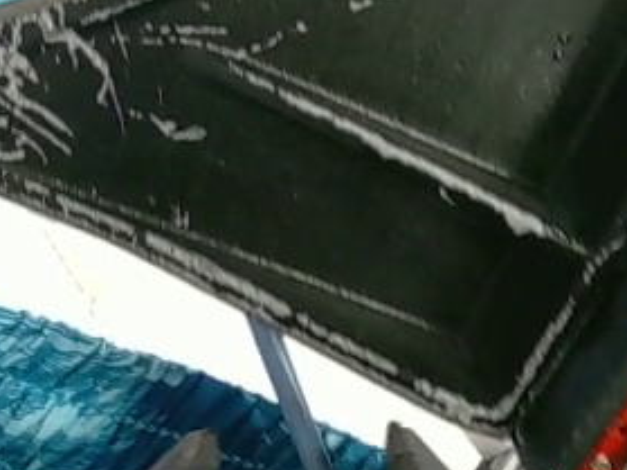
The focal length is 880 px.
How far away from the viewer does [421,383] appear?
0.102 meters

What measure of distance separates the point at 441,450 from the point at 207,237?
2.429ft

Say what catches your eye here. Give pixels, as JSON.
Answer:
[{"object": "hanger wire", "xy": [293, 405]}]

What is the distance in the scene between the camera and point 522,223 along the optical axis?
0.099 m

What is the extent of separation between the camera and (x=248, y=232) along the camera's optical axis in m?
0.106

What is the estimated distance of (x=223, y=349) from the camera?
0.697 metres

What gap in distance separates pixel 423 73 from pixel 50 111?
0.140 feet

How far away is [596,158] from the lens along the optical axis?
0.099m

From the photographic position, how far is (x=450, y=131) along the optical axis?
0.338ft

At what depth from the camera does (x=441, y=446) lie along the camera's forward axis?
811 millimetres

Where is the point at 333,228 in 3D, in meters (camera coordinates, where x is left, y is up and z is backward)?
(-0.002, 0.001, -0.105)

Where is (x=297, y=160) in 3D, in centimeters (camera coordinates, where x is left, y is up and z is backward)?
(0.2, 0.8, -10.4)

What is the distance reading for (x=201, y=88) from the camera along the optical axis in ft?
0.334
